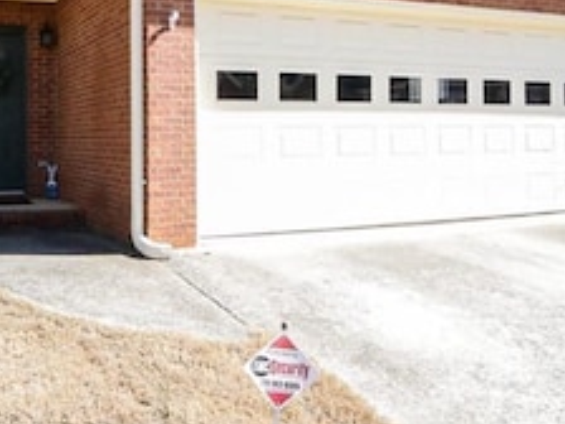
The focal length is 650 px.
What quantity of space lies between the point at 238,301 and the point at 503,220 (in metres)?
4.89

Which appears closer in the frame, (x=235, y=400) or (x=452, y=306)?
(x=235, y=400)

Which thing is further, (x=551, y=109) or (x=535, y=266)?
(x=551, y=109)

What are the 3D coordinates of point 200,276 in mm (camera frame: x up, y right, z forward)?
(-554, -771, 5969)

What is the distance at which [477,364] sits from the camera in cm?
498

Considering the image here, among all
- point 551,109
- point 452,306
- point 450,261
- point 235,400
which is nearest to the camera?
point 235,400

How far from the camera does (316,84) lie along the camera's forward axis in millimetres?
7543

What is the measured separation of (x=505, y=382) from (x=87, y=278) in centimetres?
314

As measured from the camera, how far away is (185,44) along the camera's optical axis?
6269 millimetres

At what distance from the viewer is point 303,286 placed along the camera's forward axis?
5992mm

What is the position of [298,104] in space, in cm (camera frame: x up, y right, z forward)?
(121, 13, 743)

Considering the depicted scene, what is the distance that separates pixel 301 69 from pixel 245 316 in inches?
128

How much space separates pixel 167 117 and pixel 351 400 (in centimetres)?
319

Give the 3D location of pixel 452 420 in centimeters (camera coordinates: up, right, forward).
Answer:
(-110, 85, 422)

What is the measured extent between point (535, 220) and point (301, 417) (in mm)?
6447

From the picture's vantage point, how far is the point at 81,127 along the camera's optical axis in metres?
7.95

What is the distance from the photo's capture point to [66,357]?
4232 mm

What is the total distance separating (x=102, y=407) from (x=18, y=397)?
0.53m

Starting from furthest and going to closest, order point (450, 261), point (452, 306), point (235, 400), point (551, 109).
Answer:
point (551, 109)
point (450, 261)
point (452, 306)
point (235, 400)

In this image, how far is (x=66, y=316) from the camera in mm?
4744

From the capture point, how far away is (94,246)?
6830mm

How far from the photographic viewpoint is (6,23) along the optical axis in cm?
878
